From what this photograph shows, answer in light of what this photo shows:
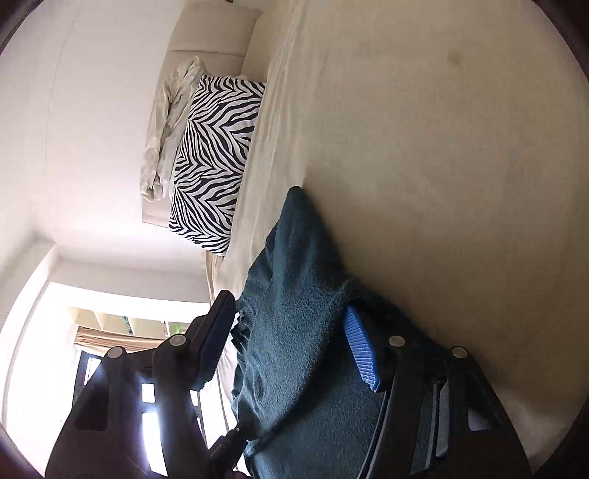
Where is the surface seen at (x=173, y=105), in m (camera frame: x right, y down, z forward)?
(-0.432, -0.509, 0.688)

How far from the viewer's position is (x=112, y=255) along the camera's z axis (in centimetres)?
202.7

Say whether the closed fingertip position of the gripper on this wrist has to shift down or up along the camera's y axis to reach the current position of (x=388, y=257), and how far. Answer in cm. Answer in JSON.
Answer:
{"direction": "up", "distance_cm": 2.6}

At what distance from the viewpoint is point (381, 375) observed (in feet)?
0.19

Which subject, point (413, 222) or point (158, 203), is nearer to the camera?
point (413, 222)

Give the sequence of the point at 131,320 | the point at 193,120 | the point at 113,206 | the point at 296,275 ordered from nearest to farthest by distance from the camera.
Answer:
the point at 296,275 → the point at 193,120 → the point at 113,206 → the point at 131,320

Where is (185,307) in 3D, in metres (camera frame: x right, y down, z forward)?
(-1.020, 0.700, 2.062)

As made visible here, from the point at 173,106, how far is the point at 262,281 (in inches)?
31.63

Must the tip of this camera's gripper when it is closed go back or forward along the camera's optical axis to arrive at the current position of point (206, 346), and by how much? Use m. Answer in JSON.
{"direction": "back", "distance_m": 0.059}

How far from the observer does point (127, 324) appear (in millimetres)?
2191

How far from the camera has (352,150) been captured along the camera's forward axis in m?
0.15

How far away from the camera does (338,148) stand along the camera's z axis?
0.544ft

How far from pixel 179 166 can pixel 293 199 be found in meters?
0.65

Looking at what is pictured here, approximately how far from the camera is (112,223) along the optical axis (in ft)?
6.05

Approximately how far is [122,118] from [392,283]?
2.19m

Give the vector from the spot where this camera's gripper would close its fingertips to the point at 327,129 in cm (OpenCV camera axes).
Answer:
(3.5, -13.2, 5.3)

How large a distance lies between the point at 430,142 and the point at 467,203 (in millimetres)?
36

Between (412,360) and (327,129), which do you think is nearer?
(412,360)

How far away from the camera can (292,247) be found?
0.18 metres

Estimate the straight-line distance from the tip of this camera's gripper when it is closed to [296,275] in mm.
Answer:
37

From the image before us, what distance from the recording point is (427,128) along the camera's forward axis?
8.7cm

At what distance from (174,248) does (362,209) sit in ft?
7.67

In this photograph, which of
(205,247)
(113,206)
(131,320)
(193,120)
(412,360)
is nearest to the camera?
(412,360)

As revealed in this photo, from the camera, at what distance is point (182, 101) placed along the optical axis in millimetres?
679

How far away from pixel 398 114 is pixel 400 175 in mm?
38

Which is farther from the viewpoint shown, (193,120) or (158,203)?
(158,203)

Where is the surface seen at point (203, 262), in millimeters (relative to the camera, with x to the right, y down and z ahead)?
(-870, 254, 2280)
